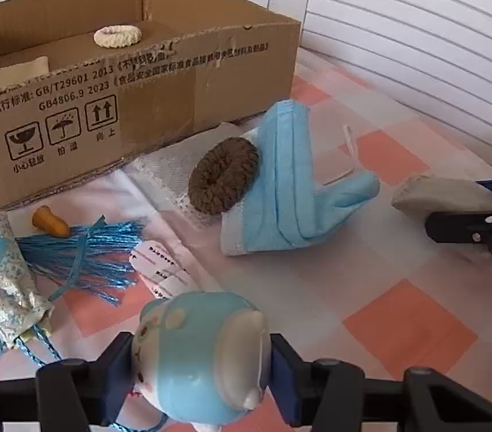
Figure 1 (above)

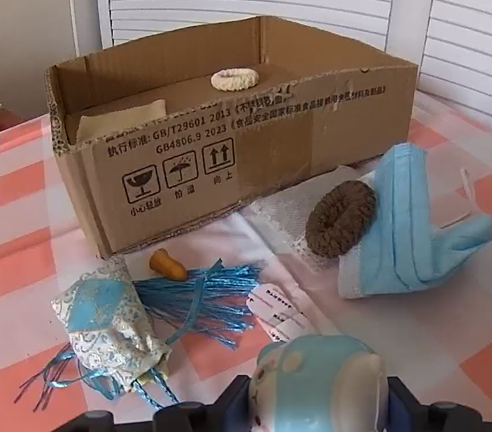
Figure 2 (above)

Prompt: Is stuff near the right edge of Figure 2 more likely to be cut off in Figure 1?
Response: No

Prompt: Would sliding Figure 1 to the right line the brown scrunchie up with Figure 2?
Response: Yes

